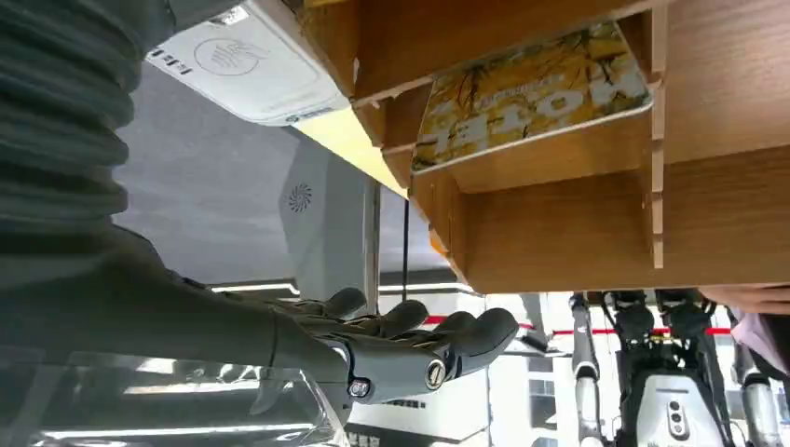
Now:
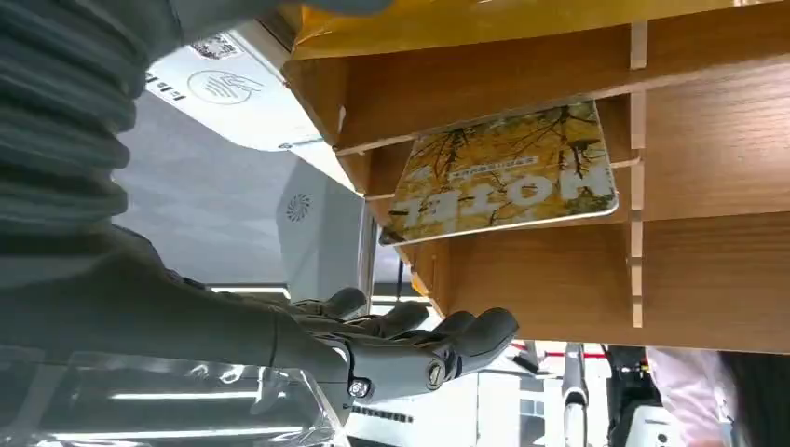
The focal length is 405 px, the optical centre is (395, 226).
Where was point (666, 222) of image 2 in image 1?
[684, 163]
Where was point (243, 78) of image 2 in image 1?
[250, 45]
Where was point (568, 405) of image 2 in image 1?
[579, 379]
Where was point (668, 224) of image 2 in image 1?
[685, 166]
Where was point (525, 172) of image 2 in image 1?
[553, 89]
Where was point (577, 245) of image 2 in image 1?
[592, 195]
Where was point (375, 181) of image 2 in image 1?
[392, 133]
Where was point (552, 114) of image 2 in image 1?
[572, 38]
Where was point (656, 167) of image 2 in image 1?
[670, 105]
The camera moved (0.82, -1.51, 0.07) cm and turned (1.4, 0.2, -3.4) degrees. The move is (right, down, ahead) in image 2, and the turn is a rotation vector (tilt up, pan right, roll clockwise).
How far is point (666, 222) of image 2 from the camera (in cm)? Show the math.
In image 1: (684, 163)
Lens distortion: small
Corrected for the turn = (684, 163) rotated by (-1.4, -0.2, 3.4) degrees = (684, 190)
Shift in y = 190 − 222 = -32 px
Pixels from centre = 190 − 226 = -36 px
Depth = (focal length × move down − pixels from centre × move ahead) ÷ shift = (405 × (-1.51) − (-36) × 0.07) ÷ (-32) = (-611.55 − (-2.52)) ÷ (-32) = -609.03 ÷ (-32) = 19.0 cm
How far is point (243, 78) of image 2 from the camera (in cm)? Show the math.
In image 1: (250, 45)
Lens distortion: small
Corrected for the turn = (250, 45) rotated by (-1.4, -0.2, 3.4) degrees = (261, 48)
Shift in y = 48 − 78 = -30 px
Pixels from centre = 48 − 226 = -178 px
Depth = (focal length × move down − pixels from centre × move ahead) ÷ shift = (405 × (-1.51) − (-178) × 0.07) ÷ (-30) = (-611.55 − (-12.46)) ÷ (-30) = -599.09 ÷ (-30) = 20.0 cm
